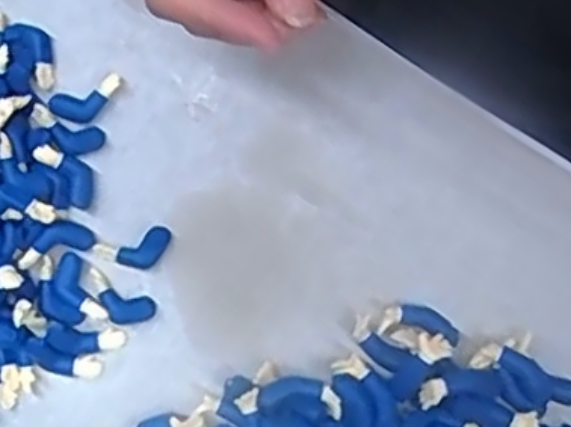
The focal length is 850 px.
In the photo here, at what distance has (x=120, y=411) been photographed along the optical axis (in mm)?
323

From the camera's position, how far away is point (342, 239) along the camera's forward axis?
0.32 metres

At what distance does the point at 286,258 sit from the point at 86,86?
0.338ft

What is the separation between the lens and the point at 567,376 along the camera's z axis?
1.034 ft

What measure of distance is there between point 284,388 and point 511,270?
95 mm

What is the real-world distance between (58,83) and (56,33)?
2.0cm

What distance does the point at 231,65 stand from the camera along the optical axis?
33.0 cm

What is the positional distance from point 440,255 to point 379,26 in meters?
0.12

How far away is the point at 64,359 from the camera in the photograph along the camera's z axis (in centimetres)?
32.0

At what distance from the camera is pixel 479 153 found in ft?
1.06

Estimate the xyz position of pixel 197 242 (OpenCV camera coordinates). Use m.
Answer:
(-0.034, 0.011, 0.326)

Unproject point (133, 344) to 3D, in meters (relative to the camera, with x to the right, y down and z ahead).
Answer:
(-0.057, 0.049, 0.324)

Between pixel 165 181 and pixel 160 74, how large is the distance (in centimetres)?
4.2

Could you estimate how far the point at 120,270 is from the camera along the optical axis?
325 mm

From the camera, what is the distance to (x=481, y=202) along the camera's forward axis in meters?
0.32

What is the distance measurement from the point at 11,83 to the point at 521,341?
0.21 m

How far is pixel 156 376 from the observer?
323mm

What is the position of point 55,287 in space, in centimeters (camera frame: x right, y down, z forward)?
(-8.6, 2.7, 32.0)
